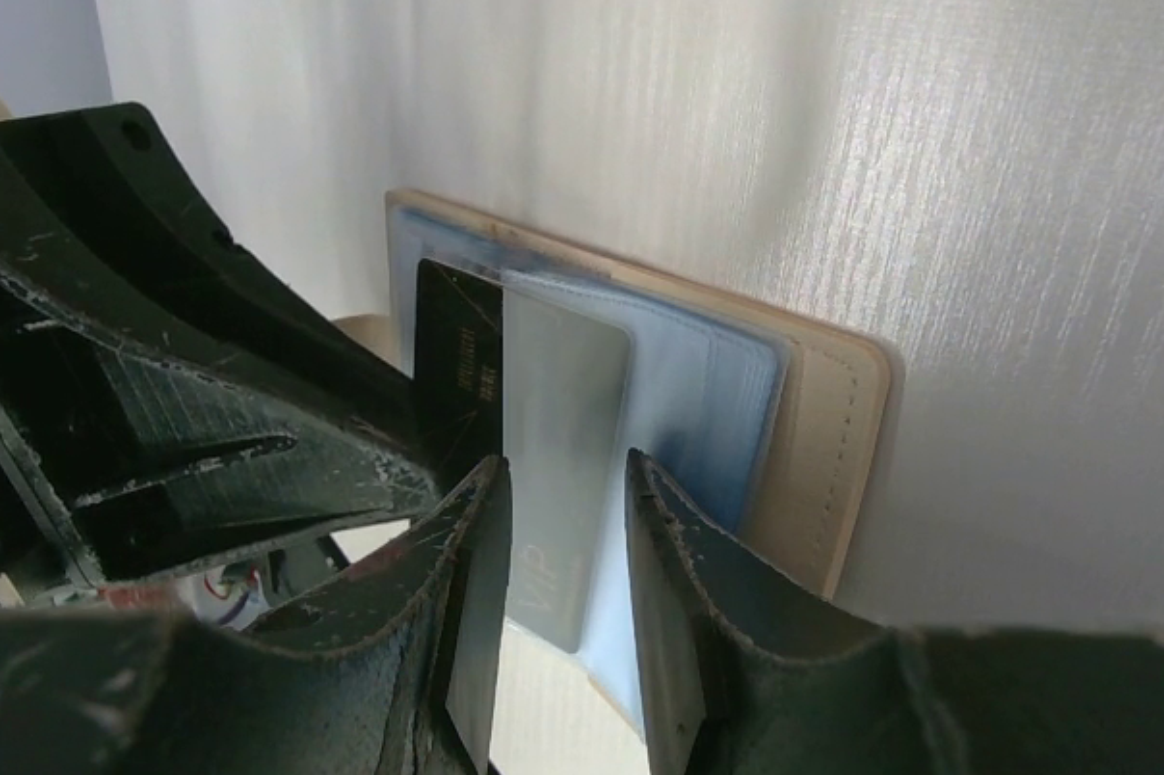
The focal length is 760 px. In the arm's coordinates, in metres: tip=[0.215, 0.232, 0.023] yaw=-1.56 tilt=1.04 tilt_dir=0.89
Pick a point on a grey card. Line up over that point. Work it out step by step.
Grey card: at (567, 409)
Going straight down, the gripper lands at: (615, 457)
Error right in the image ~ -0.014 m
Error up in the image ~ 0.007 m
Image right, in the arm's axes = (cos(yaw), sin(yaw)) = (cos(-1.56), sin(-1.56)) = (0.011, -1.000)
Image up, in the arm's axes = (-sin(yaw), cos(yaw)) = (1.000, 0.011)
Move = error right * image right + error up * image up = -0.014 * (0.011, -1.000) + 0.007 * (1.000, 0.011) = (0.007, 0.014) m
Target = tip + move = (0.215, 0.232) + (0.007, 0.014) = (0.222, 0.246) m
Length of the move = sqrt(0.007**2 + 0.014**2) = 0.016 m
Lined up before moving (within 0.02 m)? 0.016 < 0.02, so yes
